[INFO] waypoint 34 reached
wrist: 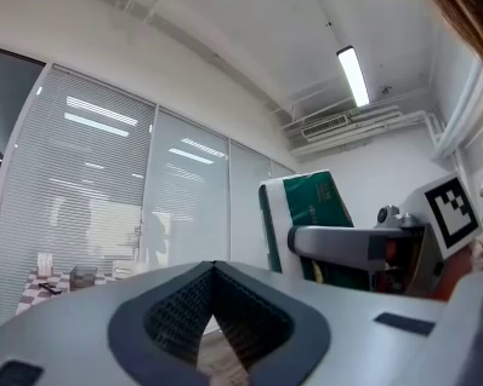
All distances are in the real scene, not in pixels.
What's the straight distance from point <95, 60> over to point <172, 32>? Roughly 1.22 m.
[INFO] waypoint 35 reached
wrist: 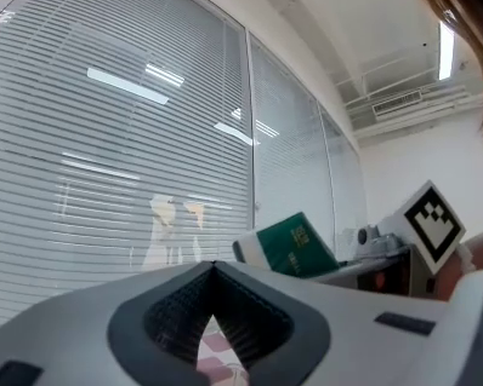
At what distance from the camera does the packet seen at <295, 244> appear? Roughly 0.16 m.
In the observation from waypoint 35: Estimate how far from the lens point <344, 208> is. Roughly 1.83 m.
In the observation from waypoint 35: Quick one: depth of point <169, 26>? Roughly 0.56 m.
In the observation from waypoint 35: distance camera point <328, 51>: Roughly 2.23 m.
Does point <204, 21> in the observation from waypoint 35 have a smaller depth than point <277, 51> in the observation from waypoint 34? Yep.
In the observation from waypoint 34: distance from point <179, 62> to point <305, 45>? Roughly 1.78 m.
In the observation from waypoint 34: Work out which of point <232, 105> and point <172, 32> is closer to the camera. Point <172, 32>.
